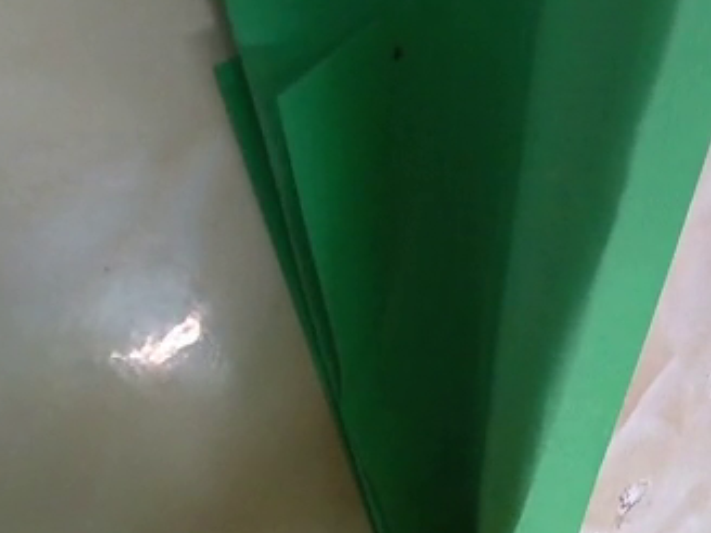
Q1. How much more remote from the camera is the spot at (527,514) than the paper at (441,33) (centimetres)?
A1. 2.4 cm

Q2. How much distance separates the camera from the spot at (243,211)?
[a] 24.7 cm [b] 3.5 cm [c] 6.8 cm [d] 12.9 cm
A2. [c] 6.8 cm

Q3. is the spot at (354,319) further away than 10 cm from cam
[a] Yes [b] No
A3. [b] No

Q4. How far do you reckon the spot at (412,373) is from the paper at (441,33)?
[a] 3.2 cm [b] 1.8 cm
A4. [a] 3.2 cm

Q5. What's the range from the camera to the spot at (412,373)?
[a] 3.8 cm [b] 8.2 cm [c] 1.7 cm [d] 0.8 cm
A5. [b] 8.2 cm

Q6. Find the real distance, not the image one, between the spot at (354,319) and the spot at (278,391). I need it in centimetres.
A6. 0.9 cm

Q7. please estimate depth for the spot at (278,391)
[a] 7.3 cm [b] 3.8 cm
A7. [a] 7.3 cm

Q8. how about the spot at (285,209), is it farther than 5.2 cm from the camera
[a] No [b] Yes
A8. [b] Yes

